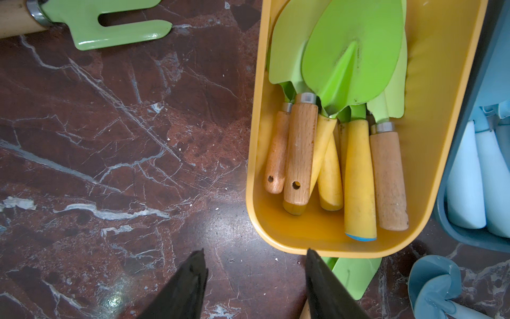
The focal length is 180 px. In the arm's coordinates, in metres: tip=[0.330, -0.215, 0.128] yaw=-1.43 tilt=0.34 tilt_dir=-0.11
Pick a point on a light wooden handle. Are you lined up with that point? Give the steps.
Light wooden handle: at (385, 145)
Spot straight below the gripper: (248, 214)
Gap right in the picture ≈ 0.123 m
Gap up in the picture ≈ 0.050 m
Picture right, in the arm's axes = (cos(yaw), sin(yaw)) = (cos(-1.43), sin(-1.43)) = (0.140, -0.990)
Picture up, in the arm's axes = (-sin(yaw), cos(yaw)) = (0.990, 0.140)
Move = gap right × picture right + gap up × picture up = 0.123 × (0.140, -0.990) + 0.050 × (0.990, 0.140) = (0.067, -0.115) m
Target = tip + move = (0.330, -0.215) + (0.067, -0.115) = (0.397, -0.330) m
Distance to move = √(0.067² + (-0.115)²) = 0.133 m
Lined up (within 0.02 m)? 0.133 ≥ 0.02, so no
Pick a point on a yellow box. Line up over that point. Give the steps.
Yellow box: at (443, 23)
Spot straight below the gripper: (248, 214)
Gap right in the picture ≈ 0.170 m
Gap up in the picture ≈ 0.148 m
Picture right, in the arm's axes = (cos(yaw), sin(yaw)) = (cos(-1.43), sin(-1.43)) = (0.140, -0.990)
Picture up, in the arm's axes = (-sin(yaw), cos(yaw)) = (0.990, 0.140)
Move = gap right × picture right + gap up × picture up = 0.170 × (0.140, -0.990) + 0.148 × (0.990, 0.140) = (0.170, -0.148) m
Target = tip + move = (0.330, -0.215) + (0.170, -0.148) = (0.500, -0.363) m
Distance to move = √(0.170² + (-0.148)²) = 0.225 m
Already lined up (within 0.02 m)? 0.225 ≥ 0.02, so no
